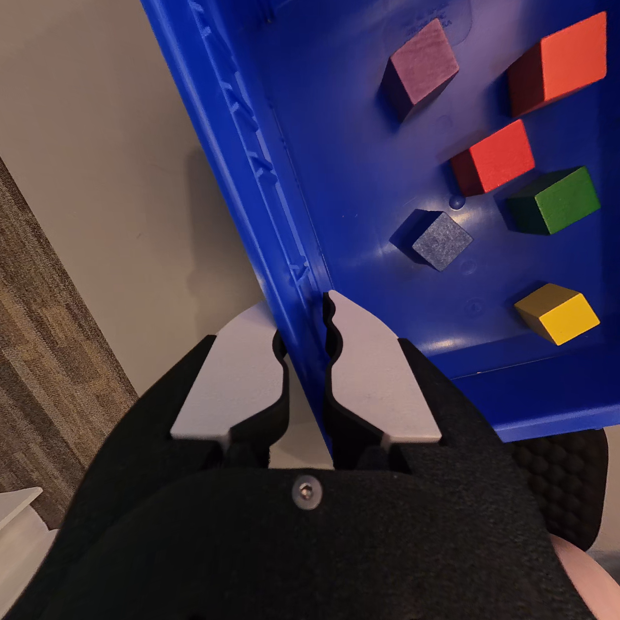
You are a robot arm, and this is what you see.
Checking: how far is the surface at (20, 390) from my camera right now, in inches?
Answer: 49.4 inches
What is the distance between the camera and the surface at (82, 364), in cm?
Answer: 116.4 centimeters
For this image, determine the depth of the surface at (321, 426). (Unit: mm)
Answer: 115 millimeters
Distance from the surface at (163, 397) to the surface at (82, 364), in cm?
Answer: 148.1 centimeters
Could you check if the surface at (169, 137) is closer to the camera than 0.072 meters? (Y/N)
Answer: N
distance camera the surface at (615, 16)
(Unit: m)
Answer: 0.129 meters
